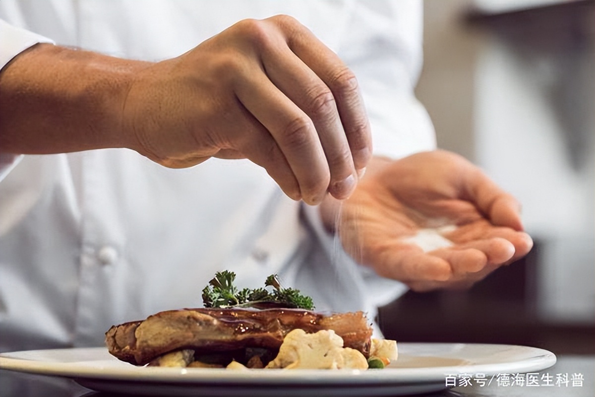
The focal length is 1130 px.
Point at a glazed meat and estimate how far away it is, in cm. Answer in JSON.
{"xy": [226, 331], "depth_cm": 57.6}
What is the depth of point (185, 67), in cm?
64.1
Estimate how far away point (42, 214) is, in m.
0.825
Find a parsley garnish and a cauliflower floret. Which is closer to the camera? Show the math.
Parsley garnish: pixel (252, 296), depth: about 62.2 cm
Cauliflower floret: pixel (316, 352), depth: about 56.2 cm
Comparison: 56.2 < 62.2
Closer to the camera: cauliflower floret
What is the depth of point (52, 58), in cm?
71.5
